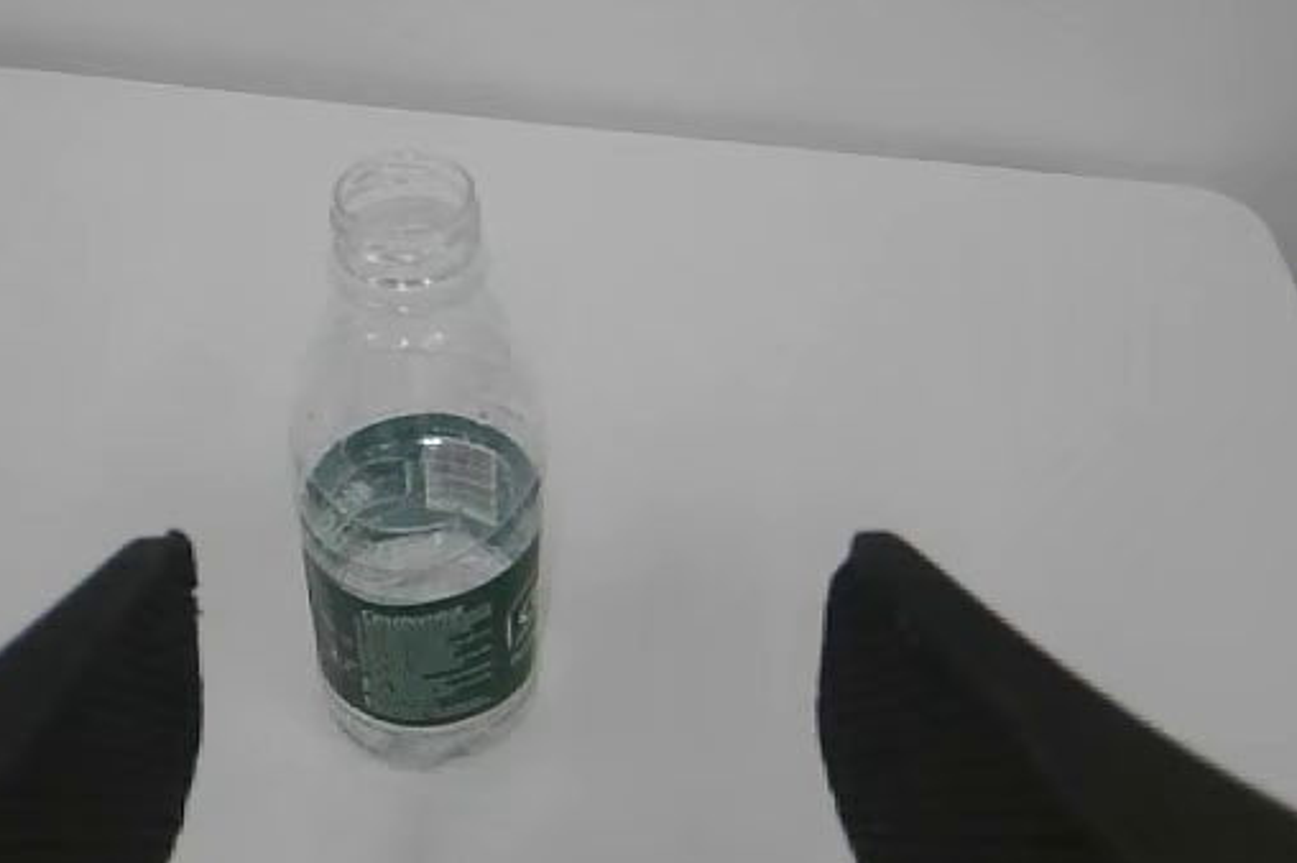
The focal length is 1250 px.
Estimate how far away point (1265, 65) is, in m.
0.52
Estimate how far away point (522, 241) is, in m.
0.51
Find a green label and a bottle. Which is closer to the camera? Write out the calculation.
Green label: pixel (417, 665), depth ≈ 30.3 cm
Bottle: pixel (417, 448), depth ≈ 26.9 cm
Compare the depths: 26.9 < 30.3
Closer to the camera: bottle
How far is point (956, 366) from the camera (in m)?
0.46
